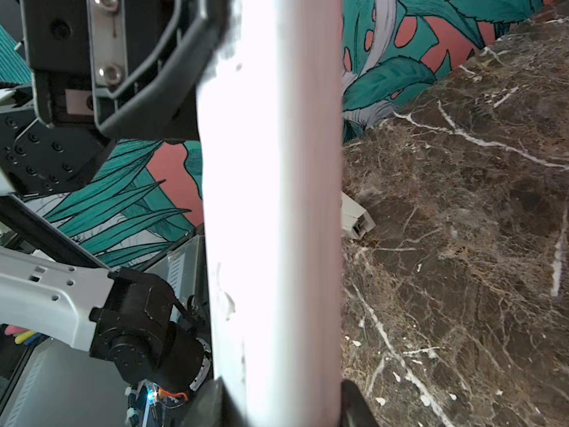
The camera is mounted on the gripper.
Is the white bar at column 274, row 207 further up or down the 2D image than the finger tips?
up
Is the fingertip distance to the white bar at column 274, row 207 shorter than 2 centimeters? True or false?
false
